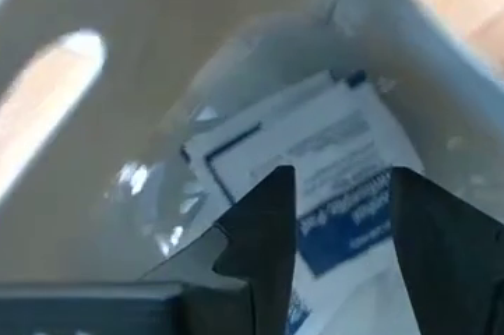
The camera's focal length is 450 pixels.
end effector tip to the blue-printed white packet @ column 338, row 137 distance: 2.7 centimeters.
